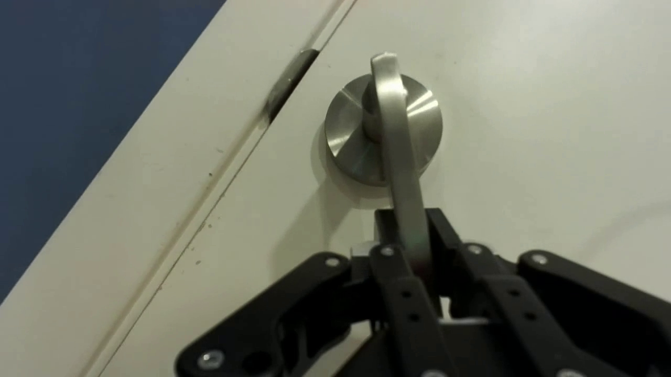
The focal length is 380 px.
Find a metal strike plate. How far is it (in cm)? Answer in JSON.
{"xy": [293, 84], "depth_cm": 24.9}
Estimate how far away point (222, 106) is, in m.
0.242
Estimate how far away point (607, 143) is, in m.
0.222
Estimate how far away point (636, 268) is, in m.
0.205
